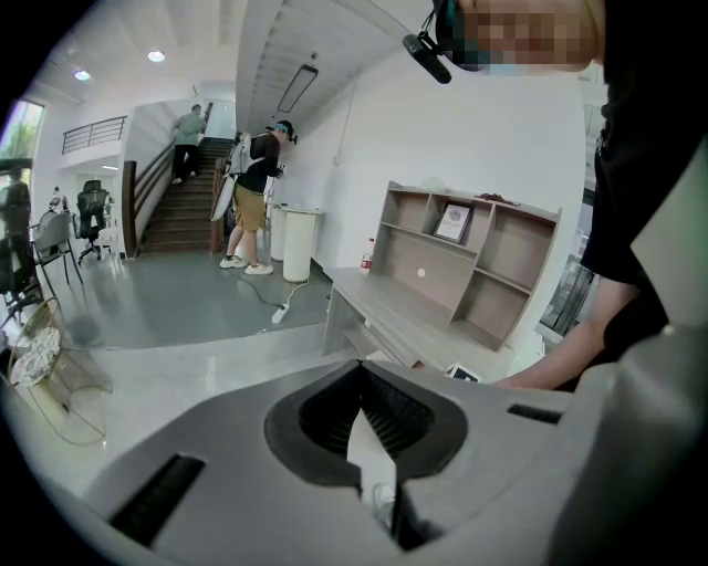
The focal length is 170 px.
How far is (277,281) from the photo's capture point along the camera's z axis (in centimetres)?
158.9

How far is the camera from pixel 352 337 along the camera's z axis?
109.0 centimetres

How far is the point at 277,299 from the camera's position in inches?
51.24

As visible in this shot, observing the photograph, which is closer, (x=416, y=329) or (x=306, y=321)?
(x=416, y=329)

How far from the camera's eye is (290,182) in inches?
115.49

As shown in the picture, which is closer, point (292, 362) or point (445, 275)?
point (445, 275)

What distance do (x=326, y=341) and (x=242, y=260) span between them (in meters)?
1.428

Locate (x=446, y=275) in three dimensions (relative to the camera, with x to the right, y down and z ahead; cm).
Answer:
(48.3, -2.6, 82.6)

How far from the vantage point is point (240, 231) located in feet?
4.981

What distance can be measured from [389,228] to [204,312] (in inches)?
55.50

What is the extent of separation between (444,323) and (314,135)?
2952 millimetres

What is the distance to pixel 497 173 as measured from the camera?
55.2 centimetres

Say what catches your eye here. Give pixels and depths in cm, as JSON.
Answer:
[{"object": "counter", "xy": [387, 299], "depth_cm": 78.9}]

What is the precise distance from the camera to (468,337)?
1.963ft

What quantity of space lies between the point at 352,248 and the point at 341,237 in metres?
0.218

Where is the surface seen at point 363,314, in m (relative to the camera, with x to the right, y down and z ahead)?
(0.033, 0.148, 0.719)

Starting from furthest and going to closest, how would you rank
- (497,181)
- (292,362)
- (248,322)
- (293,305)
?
(293,305) → (292,362) → (248,322) → (497,181)

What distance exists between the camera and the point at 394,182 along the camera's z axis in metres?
0.921
